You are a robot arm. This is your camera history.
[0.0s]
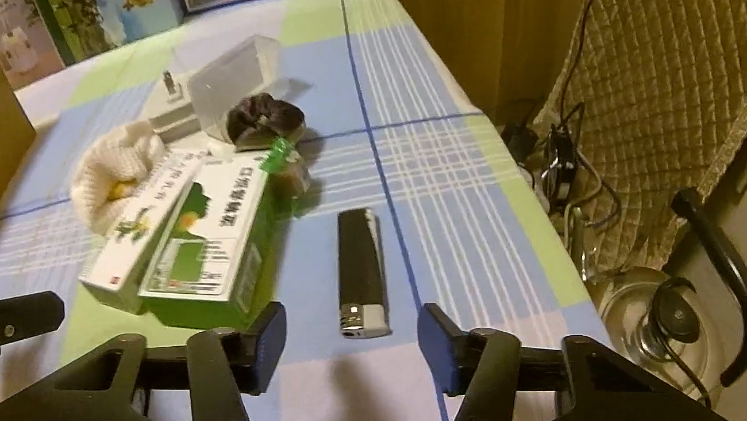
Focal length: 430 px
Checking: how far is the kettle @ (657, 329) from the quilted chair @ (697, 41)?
41.5 centimetres

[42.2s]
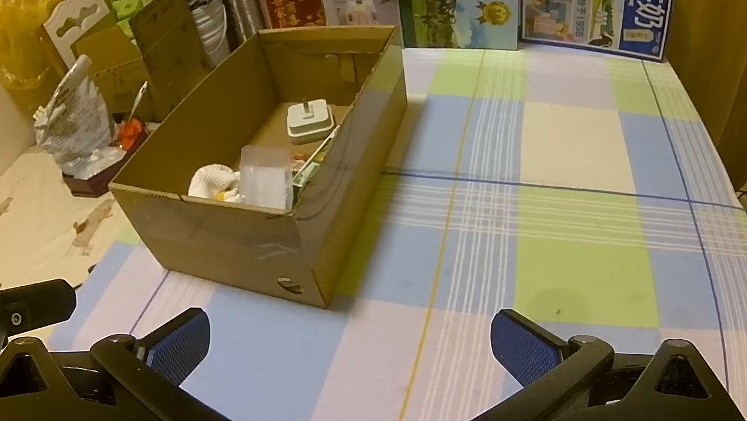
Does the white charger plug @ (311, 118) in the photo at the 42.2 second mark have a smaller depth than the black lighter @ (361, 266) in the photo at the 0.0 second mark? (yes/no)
No

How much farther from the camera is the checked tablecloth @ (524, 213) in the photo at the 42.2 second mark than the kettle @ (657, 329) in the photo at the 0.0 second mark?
14.3 centimetres

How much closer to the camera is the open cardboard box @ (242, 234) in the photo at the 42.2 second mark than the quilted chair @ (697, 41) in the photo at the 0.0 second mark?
6.9 centimetres

